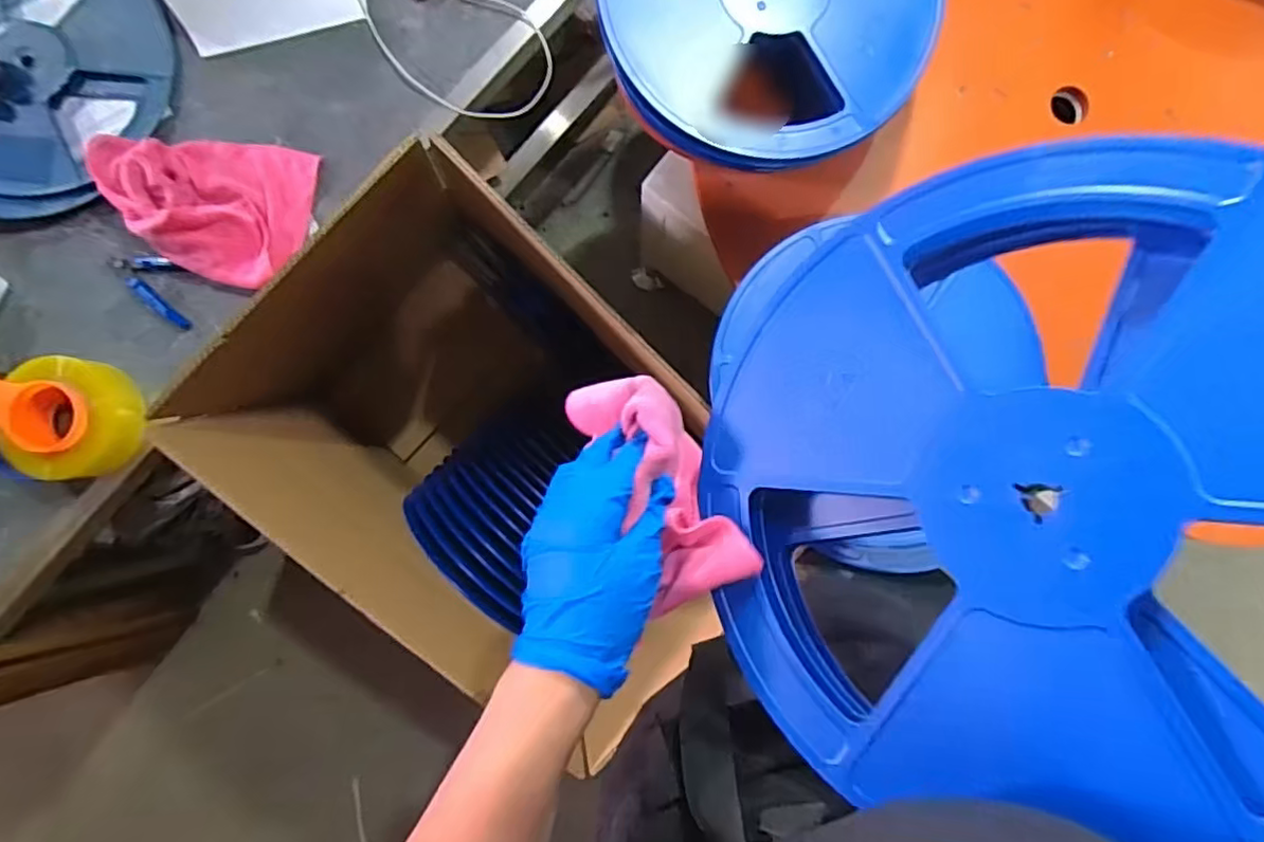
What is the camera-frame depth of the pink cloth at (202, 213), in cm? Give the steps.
Edges: (86, 165), (318, 180)
Physical size across the line of sight ~ 27.2 cm
Apparent size = sqrt((318 - 86)**2 + (180 - 165)**2) = 232 px
Focal length ~ 650 px
Depth = focal length * physical size / apparent size = 650 * 27.2 / 232 = 76.2 cm
